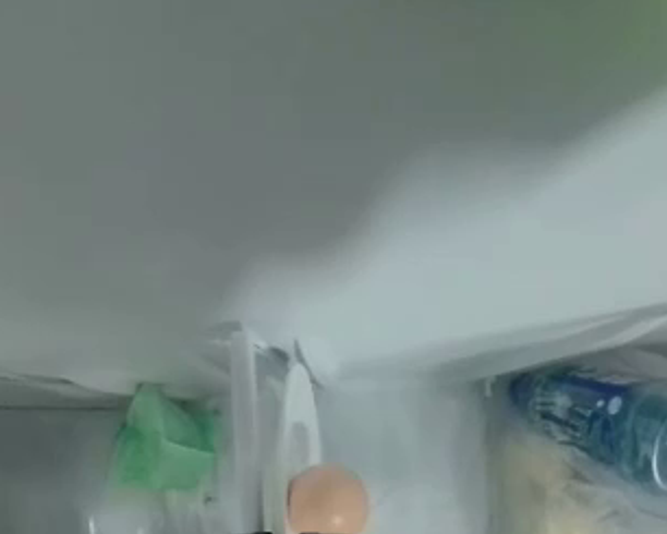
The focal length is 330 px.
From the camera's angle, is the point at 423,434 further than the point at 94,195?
Yes

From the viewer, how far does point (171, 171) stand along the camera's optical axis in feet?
0.251

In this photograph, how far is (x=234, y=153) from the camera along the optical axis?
76mm

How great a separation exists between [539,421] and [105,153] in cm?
34.6

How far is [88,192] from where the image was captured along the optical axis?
7.6 centimetres

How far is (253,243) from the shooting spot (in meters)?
0.104

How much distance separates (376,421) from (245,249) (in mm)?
320

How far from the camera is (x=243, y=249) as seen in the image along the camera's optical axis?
10.5 cm

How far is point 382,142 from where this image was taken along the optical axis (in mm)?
78

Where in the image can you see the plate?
(295, 463)

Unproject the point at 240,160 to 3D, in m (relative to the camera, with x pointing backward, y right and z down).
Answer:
(-0.078, -0.021, -0.026)

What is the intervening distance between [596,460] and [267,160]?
1.030ft

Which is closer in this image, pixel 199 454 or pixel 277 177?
pixel 277 177

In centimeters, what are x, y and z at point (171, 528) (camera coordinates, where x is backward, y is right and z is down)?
(-28.1, -19.7, 30.7)

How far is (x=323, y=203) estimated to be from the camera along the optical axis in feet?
0.310

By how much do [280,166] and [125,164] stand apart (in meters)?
0.037

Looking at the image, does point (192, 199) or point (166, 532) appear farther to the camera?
point (166, 532)

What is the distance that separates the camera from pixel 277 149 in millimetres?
77
